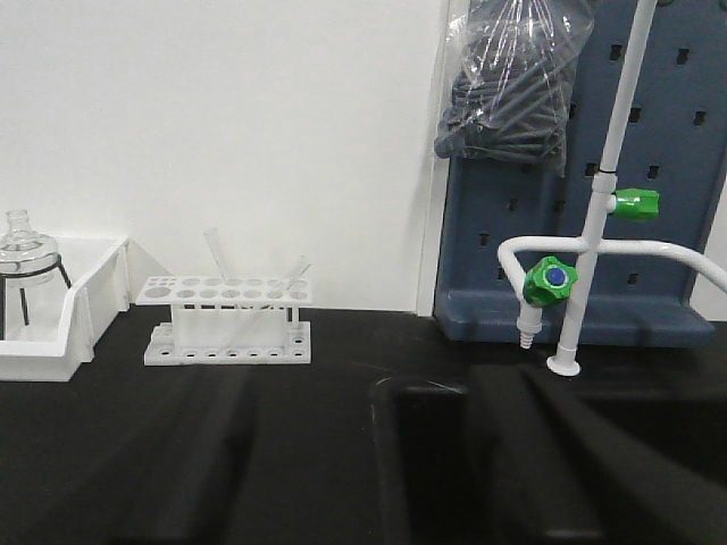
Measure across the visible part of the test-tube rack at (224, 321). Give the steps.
True size ≈ 11.4 cm
Opposite edges: (224, 279), (224, 363)
Apparent size = 363 − 279 = 84 px
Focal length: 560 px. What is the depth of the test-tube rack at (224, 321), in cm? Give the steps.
Distance from the camera = focal length × true size / apparent size = 560 × 11.4 / 84 = 76.0 cm
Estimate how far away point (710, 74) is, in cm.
77.0
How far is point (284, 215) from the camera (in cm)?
84.8
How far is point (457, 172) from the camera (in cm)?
80.6
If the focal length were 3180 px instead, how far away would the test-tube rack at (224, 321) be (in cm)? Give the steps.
Distance from the camera = focal length × true size / apparent size = 3180 × 11.4 / 84 = 431.6 cm
